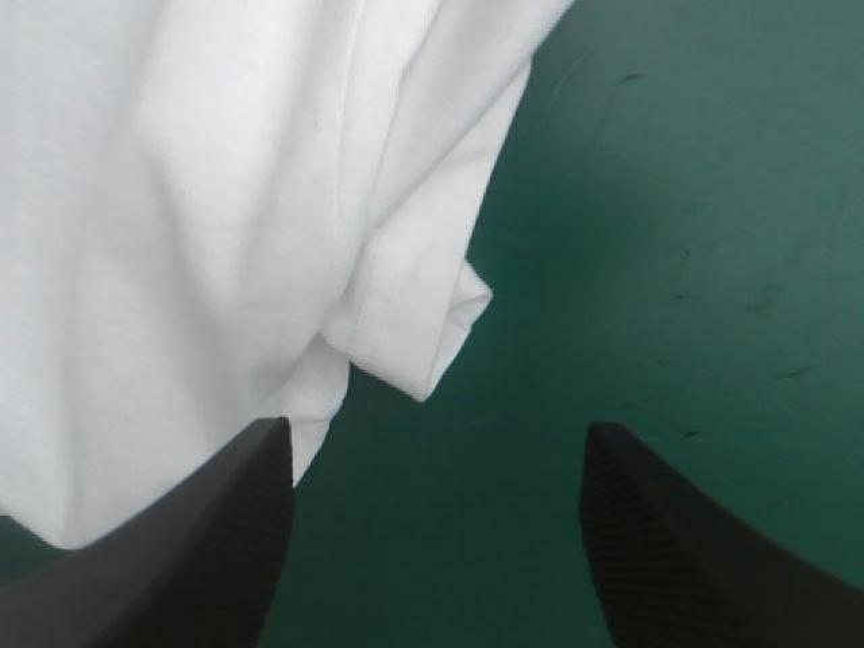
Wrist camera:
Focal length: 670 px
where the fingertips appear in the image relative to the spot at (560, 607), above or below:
above
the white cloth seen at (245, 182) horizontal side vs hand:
left
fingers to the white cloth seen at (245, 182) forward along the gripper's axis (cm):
6.2
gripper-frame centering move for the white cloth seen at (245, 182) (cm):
left 4.8, up 4.0
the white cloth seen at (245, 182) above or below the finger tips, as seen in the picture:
above
